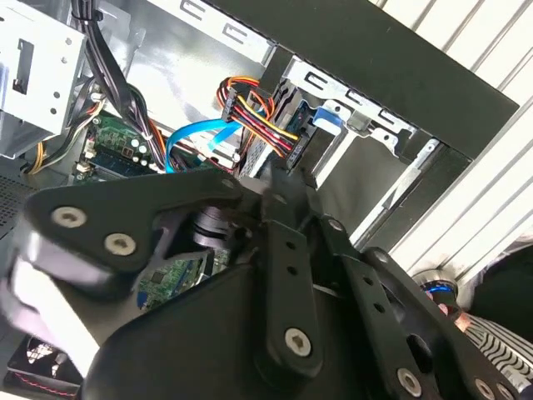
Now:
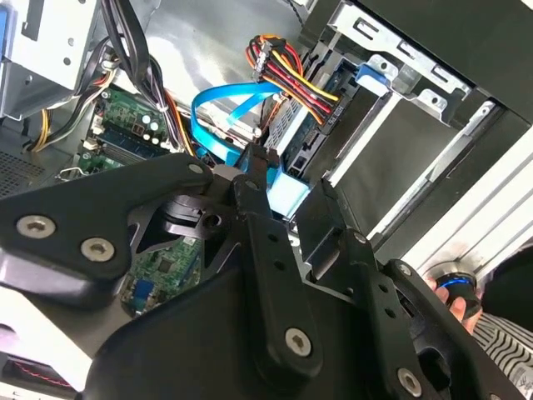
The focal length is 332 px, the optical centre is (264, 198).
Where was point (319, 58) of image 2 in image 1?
[288, 93]
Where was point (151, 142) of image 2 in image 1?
[140, 164]
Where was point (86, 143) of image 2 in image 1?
[79, 166]
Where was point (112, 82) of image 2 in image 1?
[103, 109]
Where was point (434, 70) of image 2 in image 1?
[381, 114]
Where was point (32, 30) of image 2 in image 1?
[21, 85]
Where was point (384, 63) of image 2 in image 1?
[337, 107]
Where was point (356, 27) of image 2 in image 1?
[307, 79]
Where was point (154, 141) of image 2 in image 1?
[143, 162]
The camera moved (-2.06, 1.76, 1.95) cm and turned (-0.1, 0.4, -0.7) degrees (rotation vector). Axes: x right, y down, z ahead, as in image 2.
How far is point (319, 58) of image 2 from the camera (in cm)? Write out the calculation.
Match in image 1: (288, 93)
Lens distortion: small
Without the rotation = (288, 93) rotated by (0.1, -0.4, 0.7) degrees = (287, 93)
Parallax in y = 93 - 58 = 35 px
Pixels from centre = 93 - 198 = -105 px
Depth = (focal length * move down - pixels from centre * move ahead) / parallax = (332 * 1.76 - (-105) * 1.95) / 35 = (584.32 - (-204.75)) / 35 = 789.07 / 35 = 22.5 cm
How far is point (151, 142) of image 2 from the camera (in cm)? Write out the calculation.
Match in image 1: (140, 164)
Lens distortion: small
Without the rotation = (140, 164) rotated by (0.1, -0.4, 0.7) degrees = (138, 162)
Parallax in y = 162 - 142 = 20 px
Pixels from centre = 162 - 198 = -36 px
Depth = (focal length * move down - pixels from centre * move ahead) / parallax = (332 * 1.76 - (-36) * 1.95) / 20 = (584.32 - (-70.2)) / 20 = 654.52 / 20 = 32.7 cm
